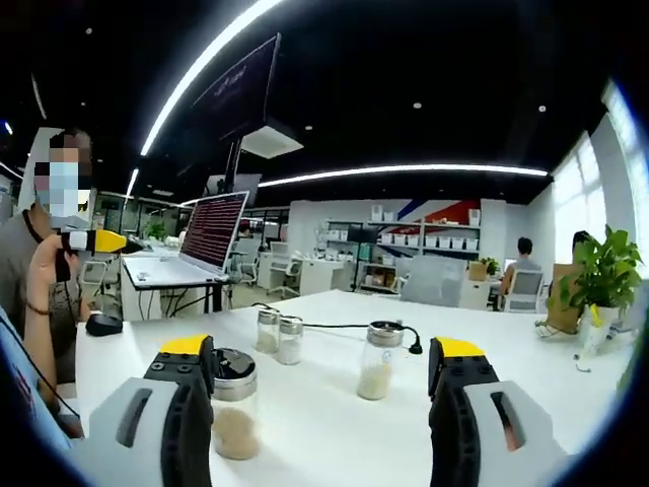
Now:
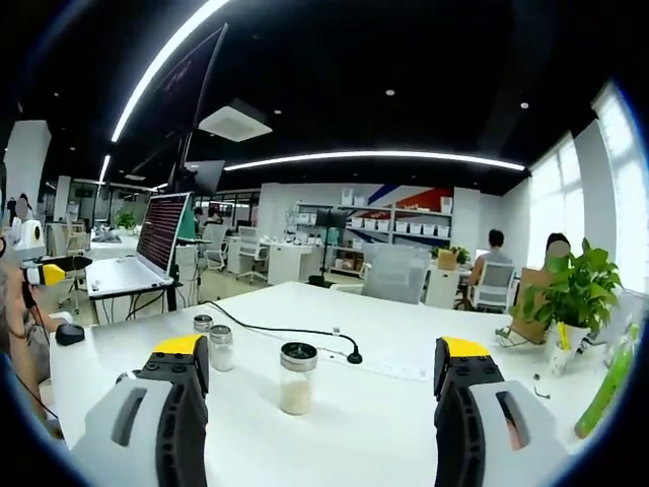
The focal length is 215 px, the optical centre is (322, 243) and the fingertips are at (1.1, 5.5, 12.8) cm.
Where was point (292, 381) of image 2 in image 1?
[373, 365]
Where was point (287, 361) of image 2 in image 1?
[377, 336]
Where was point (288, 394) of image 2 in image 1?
[371, 377]
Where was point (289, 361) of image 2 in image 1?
[379, 335]
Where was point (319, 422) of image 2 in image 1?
[397, 406]
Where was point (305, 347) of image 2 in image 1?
[391, 324]
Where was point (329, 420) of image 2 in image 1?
[405, 404]
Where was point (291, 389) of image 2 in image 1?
[374, 372]
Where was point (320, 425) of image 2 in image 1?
[398, 409]
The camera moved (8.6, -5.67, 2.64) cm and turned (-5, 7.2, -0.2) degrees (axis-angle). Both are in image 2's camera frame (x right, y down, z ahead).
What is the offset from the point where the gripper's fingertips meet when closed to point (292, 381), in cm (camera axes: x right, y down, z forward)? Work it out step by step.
In image 1: (373, 365)
Lens distortion: too large to triangulate
Estimated depth: about 25.8 cm
Right of the camera: about -4.2 cm
Down from the camera: about 19.8 cm
Offset = (right, down, depth) - fingertips = (-4.2, 19.8, 25.8) - (1.1, 5.5, 12.8) = (-5.3, 14.3, 13.0) cm
Between the fingers? no
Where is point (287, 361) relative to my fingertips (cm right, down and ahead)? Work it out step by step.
In image 1: (377, 336)
Lens distortion: too large to triangulate
Estimated depth: about 25.6 cm
Right of the camera: about -4.7 cm
Down from the camera: about 16.0 cm
Offset = (right, down, depth) - fingertips = (-4.7, 16.0, 25.6) - (1.1, 5.5, 12.8) = (-5.8, 10.5, 12.8) cm
Between the fingers? no
